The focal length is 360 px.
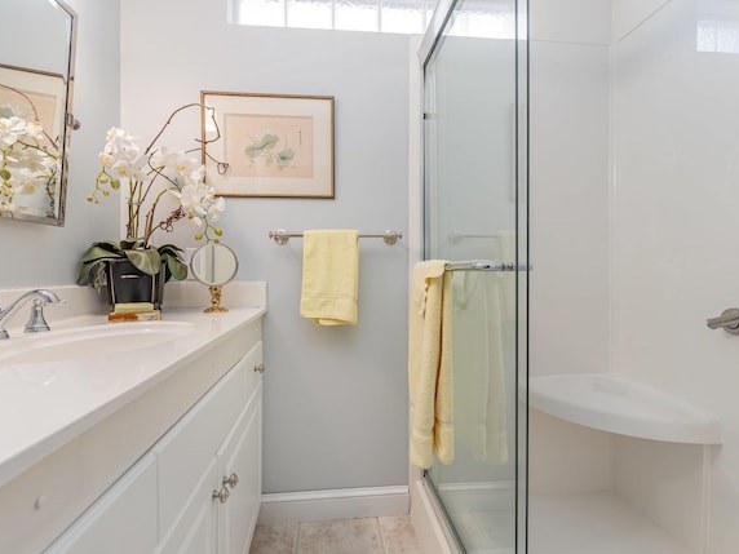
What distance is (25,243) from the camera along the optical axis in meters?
0.93

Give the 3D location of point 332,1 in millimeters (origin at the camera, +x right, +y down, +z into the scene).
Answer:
(-159, -1184, 1565)

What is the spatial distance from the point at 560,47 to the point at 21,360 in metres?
1.96

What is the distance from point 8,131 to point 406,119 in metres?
1.22

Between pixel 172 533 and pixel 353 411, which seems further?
pixel 353 411

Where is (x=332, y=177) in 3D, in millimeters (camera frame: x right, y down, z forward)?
(-146, -392, 1436)

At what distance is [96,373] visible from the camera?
18.4 inches

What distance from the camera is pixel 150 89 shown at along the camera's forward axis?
4.49 feet

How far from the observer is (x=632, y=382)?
4.59 ft

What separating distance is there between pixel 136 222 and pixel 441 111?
3.68 feet

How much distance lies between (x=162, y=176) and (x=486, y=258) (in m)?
1.16

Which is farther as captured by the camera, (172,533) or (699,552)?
(699,552)

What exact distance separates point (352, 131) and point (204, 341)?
3.53 feet

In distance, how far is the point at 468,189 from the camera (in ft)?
3.32

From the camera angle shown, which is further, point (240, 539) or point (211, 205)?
point (211, 205)

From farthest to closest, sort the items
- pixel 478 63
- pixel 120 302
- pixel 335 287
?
pixel 335 287 > pixel 120 302 > pixel 478 63

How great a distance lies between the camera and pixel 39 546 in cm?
31

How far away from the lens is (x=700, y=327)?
1.19 m

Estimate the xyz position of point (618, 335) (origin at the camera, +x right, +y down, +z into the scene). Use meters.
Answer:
(0.99, 0.23, 1.47)

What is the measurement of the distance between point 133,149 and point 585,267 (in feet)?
5.42

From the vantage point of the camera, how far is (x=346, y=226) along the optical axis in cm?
146

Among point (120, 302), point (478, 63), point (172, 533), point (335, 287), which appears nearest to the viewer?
point (172, 533)

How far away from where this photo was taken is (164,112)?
4.53 ft
